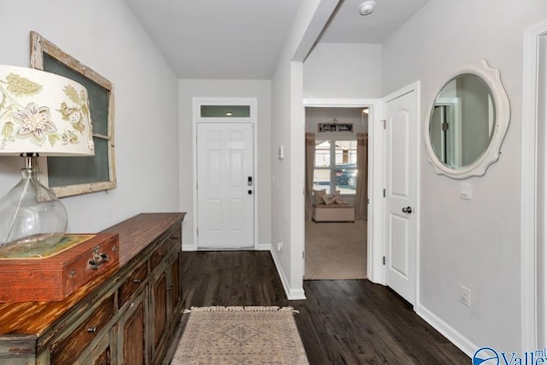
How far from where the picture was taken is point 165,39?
271 centimetres

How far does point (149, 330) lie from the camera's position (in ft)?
4.99

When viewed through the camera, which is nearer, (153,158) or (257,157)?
(153,158)

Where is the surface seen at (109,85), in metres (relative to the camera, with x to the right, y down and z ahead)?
(-1.13, -0.66, 1.74)

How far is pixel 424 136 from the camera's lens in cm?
244

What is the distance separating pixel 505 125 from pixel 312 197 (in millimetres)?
5682

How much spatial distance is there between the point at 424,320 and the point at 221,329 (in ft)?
5.66

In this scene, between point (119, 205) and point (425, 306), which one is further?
point (425, 306)

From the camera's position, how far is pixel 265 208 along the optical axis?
428 cm

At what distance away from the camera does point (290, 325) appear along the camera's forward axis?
2.28 meters

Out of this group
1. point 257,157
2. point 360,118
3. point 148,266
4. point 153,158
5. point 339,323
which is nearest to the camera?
point 148,266

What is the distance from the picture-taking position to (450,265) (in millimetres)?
2208

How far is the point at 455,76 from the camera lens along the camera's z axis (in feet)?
6.82

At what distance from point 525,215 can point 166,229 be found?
2151 mm

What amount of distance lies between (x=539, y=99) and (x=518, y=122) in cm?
15

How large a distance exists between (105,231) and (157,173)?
1.34 meters

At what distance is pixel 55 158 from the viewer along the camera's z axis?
4.12ft

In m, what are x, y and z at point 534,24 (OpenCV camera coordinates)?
(1.41, -0.86, 1.53)

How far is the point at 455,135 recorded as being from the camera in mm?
2156

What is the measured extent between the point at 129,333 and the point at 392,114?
116 inches

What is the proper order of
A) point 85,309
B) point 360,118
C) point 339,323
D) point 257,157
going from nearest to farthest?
1. point 85,309
2. point 339,323
3. point 257,157
4. point 360,118

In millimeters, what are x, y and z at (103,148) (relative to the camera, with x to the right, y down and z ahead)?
(-1133, -225, 1700)

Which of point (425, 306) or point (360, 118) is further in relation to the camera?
point (360, 118)
